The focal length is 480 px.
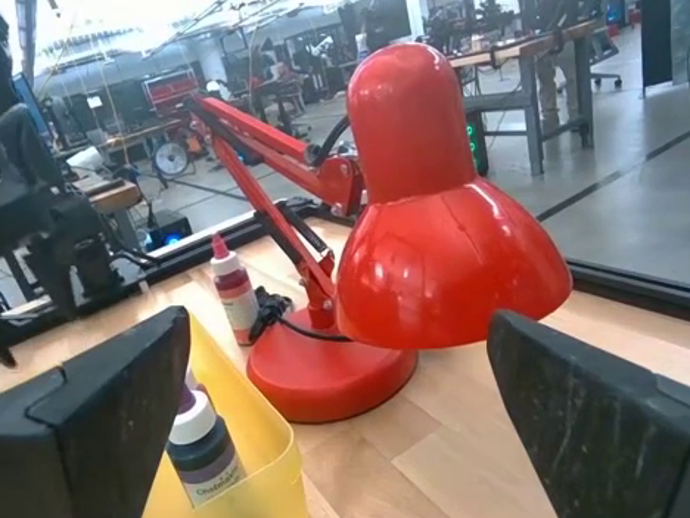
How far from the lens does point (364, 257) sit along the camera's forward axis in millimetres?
243

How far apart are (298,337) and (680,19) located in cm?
456.1

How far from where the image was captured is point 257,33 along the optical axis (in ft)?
12.821

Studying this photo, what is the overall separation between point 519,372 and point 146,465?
73 mm

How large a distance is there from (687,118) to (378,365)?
3987 millimetres

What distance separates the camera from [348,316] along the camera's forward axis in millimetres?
249

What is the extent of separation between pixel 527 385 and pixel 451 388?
0.286 meters

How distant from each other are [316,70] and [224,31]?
81.4 cm

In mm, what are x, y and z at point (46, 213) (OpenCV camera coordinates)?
(-223, -34, 336)

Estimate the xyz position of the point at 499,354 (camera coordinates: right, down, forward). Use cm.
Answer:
(3.3, 2.1, 10.7)

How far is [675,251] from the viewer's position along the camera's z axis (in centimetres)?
203.1

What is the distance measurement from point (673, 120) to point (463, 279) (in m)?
4.131

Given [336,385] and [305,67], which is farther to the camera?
[305,67]

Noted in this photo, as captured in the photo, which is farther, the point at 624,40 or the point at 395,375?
the point at 624,40

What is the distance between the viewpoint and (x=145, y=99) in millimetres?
3754

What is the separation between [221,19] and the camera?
379.5 centimetres

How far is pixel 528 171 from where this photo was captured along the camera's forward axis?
10.951ft

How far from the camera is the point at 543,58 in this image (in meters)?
3.552

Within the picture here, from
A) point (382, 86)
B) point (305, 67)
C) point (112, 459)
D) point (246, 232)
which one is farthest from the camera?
point (305, 67)

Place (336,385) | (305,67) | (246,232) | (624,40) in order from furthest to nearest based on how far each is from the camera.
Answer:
(624,40) > (305,67) > (246,232) > (336,385)

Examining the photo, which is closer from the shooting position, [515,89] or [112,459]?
[112,459]

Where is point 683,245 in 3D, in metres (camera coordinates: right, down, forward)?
(1.368, -0.054, 2.064)

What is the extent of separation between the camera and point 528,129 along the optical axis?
331.3 centimetres
